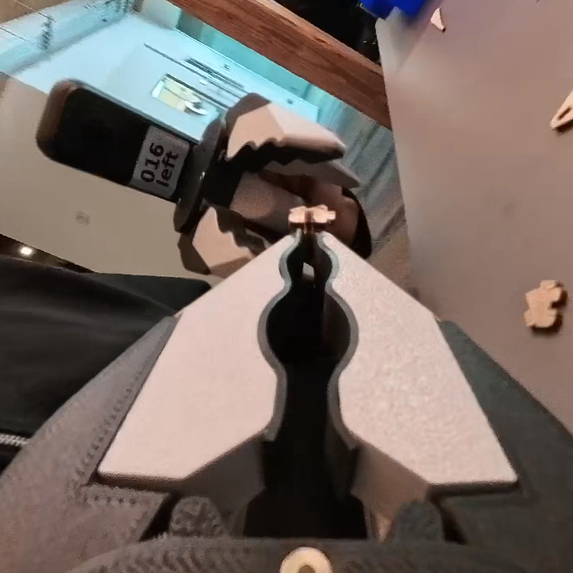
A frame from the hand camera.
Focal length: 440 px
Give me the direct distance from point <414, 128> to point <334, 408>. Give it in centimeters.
30.9 cm or so.

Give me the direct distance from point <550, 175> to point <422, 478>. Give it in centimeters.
15.0 cm or so.

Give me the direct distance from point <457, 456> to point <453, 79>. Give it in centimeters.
30.3 cm or so.

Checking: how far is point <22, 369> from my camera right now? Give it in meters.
0.290 m from the camera.

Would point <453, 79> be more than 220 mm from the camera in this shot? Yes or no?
Yes.

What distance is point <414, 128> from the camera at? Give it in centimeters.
It's 33.2 cm away.

